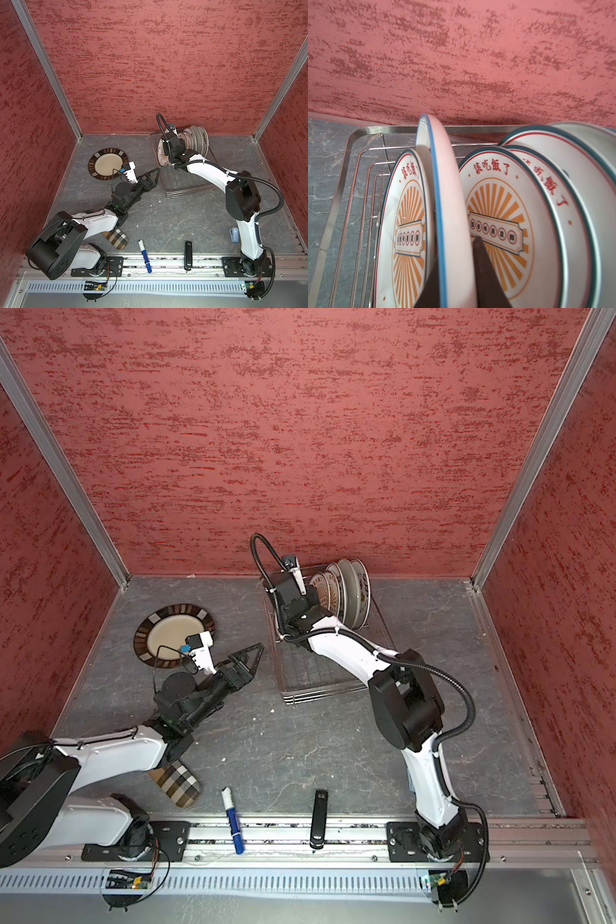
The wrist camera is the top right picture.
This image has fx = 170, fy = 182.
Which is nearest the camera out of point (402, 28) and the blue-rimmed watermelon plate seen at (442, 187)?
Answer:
blue-rimmed watermelon plate seen at (442, 187)
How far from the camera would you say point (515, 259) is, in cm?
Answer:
16.2
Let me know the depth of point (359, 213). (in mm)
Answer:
269
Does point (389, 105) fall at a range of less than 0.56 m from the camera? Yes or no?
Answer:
Yes.
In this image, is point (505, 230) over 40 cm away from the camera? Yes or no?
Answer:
No.
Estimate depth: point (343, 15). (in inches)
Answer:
9.0
